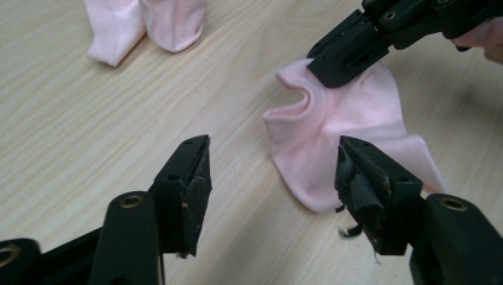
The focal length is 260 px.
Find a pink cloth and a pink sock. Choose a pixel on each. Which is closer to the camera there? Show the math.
Pink cloth: pixel (121, 18), depth ~ 20.1 cm
Pink sock: pixel (355, 109), depth ~ 15.8 cm
Comparison: 15.8 < 20.1
Closer to the camera: pink sock
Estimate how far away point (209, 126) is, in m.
0.179
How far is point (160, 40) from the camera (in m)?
0.198
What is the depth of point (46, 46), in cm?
20.3
